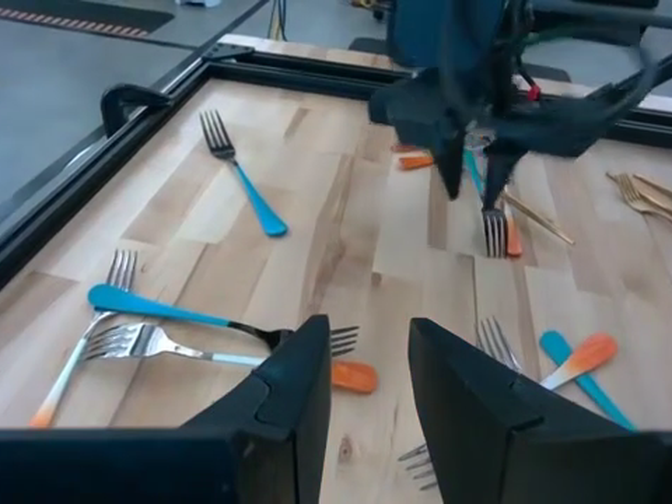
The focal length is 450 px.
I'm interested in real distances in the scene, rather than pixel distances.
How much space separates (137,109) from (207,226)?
21.7cm

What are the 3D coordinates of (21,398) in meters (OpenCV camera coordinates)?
(-0.196, 0.091, 0.276)

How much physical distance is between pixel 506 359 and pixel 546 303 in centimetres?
7.8

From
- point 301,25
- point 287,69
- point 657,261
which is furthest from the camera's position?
point 301,25

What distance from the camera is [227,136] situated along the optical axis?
0.51 metres

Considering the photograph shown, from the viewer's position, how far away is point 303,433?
0.206ft

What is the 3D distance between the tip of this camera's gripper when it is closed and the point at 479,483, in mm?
45

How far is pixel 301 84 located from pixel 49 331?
451 millimetres

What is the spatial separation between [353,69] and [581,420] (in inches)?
25.92

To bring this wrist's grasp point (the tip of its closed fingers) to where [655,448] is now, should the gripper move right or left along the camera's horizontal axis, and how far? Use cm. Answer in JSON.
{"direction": "right", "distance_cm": 1.7}

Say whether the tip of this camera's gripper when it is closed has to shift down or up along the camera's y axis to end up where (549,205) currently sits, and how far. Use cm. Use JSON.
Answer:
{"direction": "up", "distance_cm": 6.9}

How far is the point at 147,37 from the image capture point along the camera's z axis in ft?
9.72

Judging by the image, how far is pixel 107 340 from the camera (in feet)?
1.02

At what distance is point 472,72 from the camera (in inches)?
11.38

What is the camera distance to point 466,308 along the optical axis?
0.36 metres

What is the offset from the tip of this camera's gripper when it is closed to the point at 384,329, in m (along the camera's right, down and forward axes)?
(0.027, 0.038, 0.230)

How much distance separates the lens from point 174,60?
273.0 centimetres

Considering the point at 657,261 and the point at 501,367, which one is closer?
the point at 501,367

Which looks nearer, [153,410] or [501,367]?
[501,367]

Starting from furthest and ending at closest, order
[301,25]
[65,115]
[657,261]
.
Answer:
[301,25], [65,115], [657,261]

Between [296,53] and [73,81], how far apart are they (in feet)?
7.57

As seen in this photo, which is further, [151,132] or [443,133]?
[151,132]

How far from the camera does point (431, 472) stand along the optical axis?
0.870 feet

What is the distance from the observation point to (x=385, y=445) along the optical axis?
275mm

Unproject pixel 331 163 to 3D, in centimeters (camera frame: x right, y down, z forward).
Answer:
(-0.6, -9.8, 50.3)

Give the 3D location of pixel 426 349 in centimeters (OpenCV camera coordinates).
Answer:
(1.8, 2.0, 9.1)

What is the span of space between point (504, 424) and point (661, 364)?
1.172 feet
